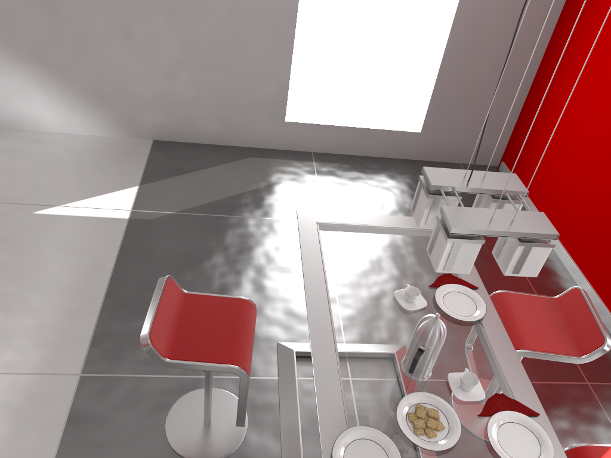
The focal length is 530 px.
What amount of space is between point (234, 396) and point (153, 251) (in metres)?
1.32

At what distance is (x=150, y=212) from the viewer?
4.04m

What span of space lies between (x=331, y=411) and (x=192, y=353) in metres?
0.70

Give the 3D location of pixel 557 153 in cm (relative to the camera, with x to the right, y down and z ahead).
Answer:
(209, -62, 438)

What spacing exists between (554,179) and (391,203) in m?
1.35

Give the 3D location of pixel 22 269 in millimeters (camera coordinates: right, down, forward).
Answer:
(-1818, 262, 3398)

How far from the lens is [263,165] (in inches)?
188

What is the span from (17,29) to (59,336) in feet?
8.67

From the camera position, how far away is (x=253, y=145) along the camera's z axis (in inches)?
197

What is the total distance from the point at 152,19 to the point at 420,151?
2.70 meters

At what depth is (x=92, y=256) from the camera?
3.58 meters

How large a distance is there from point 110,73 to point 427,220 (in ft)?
12.3

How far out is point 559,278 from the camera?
4.04m

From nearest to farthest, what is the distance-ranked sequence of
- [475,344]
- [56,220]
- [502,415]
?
1. [502,415]
2. [475,344]
3. [56,220]

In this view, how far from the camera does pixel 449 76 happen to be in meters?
4.72

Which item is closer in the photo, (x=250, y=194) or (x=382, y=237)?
(x=382, y=237)

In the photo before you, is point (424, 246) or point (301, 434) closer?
point (424, 246)

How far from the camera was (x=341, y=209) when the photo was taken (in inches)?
173

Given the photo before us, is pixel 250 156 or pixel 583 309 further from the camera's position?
pixel 250 156

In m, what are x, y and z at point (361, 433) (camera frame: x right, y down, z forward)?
(0.18, 0.64, 1.66)

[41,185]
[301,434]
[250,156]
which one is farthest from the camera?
[250,156]

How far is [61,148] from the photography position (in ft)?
15.0

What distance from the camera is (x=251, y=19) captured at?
4293mm
